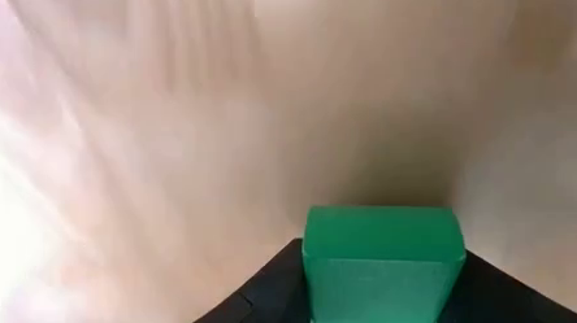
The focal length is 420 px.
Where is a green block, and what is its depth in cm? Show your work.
Position in the image: (384, 253)
Endpoints: (306, 271), (459, 271)
Size in pixels = 459 - 306 = 153 px
Physical size ≈ 3.0 cm
Distance from the camera = focal length × physical size / size in pixels = 420 × 3.0 / 153 = 8.2 cm
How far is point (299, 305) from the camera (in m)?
0.08
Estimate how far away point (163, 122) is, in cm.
9.3
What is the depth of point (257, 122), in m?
0.09
